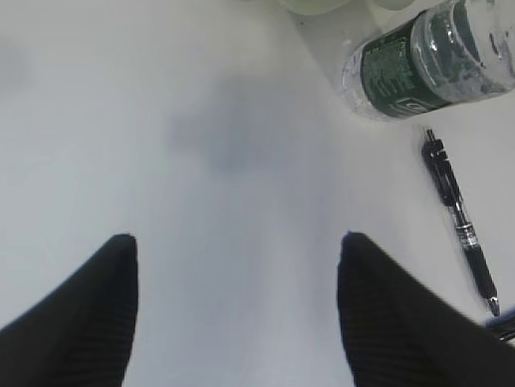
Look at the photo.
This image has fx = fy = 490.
Which side of centre would the bottle seen at (476, 46) appear on in a copy of this photo wrongly mirrored left-to-right twice, left or right? right
If this photo were printed on thin paper, held up to a light and viewed from the back, on which side would the bottle seen at (476, 46) be: left or right? left
